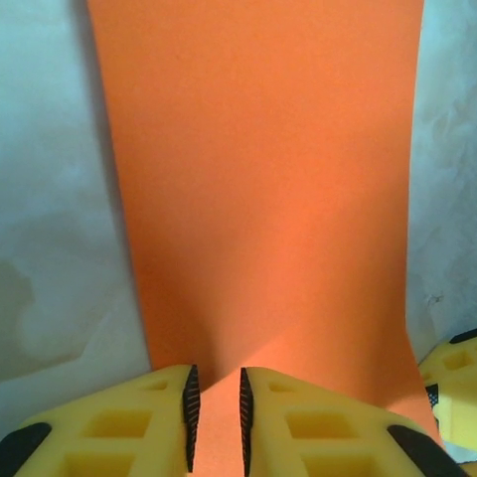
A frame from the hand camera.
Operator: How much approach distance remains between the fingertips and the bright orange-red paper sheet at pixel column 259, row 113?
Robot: 2.4 cm
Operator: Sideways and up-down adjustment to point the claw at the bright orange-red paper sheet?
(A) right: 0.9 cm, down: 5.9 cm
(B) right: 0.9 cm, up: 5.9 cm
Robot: B
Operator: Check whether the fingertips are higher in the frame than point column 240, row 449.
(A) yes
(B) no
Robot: A
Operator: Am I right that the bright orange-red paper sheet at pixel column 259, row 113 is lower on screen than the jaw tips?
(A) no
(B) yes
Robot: A
